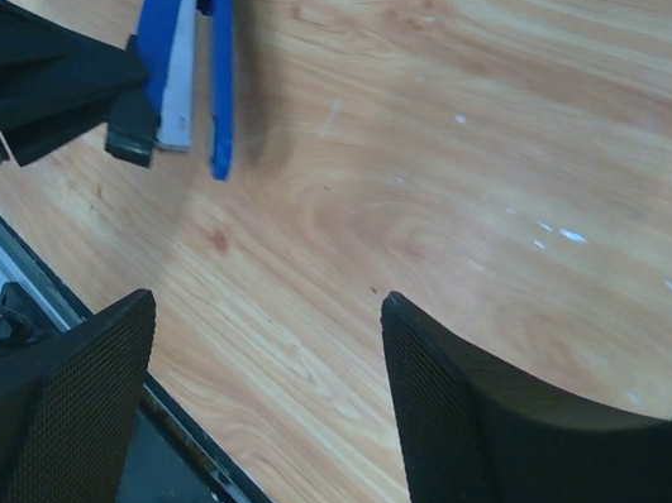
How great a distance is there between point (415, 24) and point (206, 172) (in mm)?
155

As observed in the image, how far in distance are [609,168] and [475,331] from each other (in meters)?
0.088

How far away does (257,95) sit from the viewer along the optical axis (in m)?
0.314

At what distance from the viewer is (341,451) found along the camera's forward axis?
11.57 inches

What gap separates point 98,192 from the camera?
401mm

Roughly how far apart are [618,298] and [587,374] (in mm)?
33

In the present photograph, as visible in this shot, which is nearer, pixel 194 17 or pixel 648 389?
pixel 648 389

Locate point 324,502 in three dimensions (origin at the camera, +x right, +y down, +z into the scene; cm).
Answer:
(-0.7, 13.6, 30.0)

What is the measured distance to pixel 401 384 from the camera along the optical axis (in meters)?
0.125

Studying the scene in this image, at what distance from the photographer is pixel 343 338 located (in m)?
0.290

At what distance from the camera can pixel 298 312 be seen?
0.305 m

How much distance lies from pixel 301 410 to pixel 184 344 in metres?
0.099

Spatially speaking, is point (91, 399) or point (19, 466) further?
point (91, 399)

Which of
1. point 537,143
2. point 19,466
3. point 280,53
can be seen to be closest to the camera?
point 19,466

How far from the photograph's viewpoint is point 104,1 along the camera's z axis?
0.391 m

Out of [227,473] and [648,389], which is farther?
[227,473]

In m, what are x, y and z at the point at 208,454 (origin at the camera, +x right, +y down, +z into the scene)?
(-0.084, 0.132, 0.353)

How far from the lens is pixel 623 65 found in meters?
0.217

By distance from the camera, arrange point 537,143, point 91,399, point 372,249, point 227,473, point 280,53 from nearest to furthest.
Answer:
point 91,399 → point 537,143 → point 372,249 → point 280,53 → point 227,473

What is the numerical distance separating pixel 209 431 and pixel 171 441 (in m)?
0.041

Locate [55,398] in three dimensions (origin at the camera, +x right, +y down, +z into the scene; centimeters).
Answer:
(-4.5, 2.3, 8.4)

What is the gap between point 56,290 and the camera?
1.443 ft

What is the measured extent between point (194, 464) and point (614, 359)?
0.858 ft
